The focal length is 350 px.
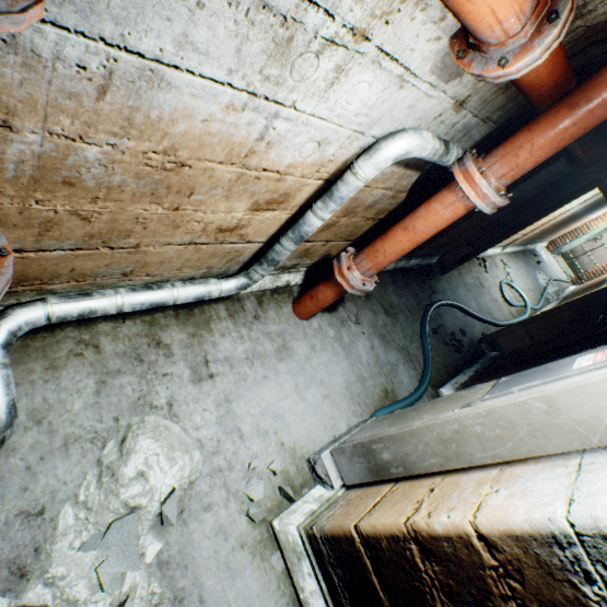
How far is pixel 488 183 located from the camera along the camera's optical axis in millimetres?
1913

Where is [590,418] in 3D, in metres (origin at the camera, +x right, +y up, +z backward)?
(1.13, -0.45, -1.42)

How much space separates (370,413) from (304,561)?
51.8 inches

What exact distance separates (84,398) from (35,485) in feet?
1.37

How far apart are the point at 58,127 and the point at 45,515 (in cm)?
165

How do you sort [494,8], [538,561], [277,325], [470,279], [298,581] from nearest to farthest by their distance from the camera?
[494,8] < [538,561] < [298,581] < [277,325] < [470,279]

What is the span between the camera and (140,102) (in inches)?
41.4

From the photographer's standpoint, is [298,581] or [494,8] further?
[298,581]

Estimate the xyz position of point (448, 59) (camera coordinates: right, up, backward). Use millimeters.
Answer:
(624, 1050, -1464)

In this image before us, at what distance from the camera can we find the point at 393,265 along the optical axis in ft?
14.8

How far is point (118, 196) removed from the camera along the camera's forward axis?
1.38m

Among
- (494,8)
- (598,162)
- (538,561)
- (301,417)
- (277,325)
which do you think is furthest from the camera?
(598,162)

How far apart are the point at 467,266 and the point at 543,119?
5.08 meters

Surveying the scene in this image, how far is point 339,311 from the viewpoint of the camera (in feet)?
11.7

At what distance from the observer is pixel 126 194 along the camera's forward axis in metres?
1.39

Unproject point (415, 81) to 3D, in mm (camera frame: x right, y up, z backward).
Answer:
(491, 981, -1504)

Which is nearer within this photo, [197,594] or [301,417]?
[197,594]

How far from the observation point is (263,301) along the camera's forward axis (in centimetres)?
298

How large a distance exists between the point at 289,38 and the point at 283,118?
32 centimetres

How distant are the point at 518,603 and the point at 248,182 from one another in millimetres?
2009

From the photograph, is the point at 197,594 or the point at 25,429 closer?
the point at 25,429

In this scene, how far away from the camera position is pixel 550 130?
5.59ft

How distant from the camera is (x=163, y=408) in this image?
2.11m
